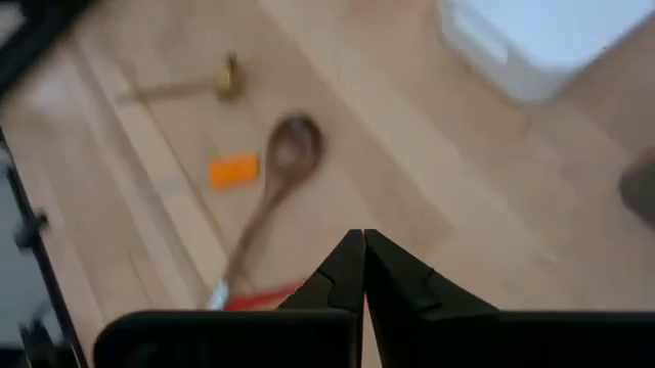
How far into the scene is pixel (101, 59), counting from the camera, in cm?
~45.9 cm
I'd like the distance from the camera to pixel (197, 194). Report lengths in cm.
~37.4 cm
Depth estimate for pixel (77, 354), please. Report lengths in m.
~0.377 m
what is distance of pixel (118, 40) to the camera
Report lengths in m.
~0.456 m
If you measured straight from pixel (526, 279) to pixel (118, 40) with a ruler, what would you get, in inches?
~22.2 in
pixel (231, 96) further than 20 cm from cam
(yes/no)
Yes
